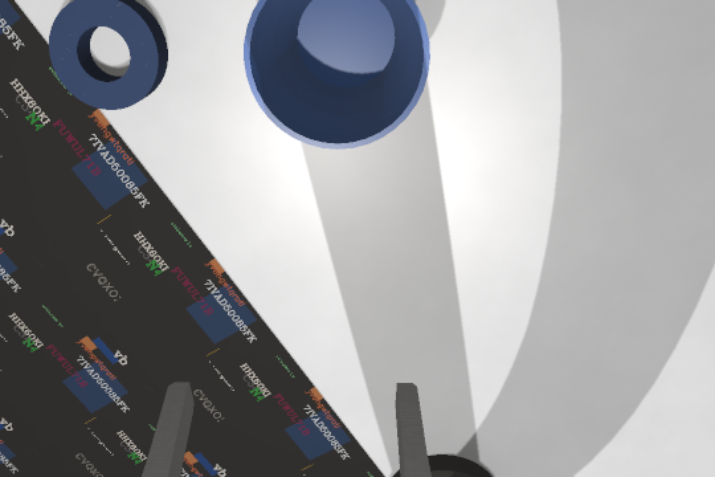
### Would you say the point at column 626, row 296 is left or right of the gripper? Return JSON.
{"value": "right"}

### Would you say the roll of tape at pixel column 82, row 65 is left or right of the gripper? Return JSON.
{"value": "left"}

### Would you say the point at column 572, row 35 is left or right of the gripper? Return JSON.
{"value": "right"}

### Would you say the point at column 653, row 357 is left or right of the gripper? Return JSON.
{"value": "right"}

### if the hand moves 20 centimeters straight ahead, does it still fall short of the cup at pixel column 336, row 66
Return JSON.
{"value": true}

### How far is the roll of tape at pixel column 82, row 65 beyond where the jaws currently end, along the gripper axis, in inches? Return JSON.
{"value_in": 11.4}

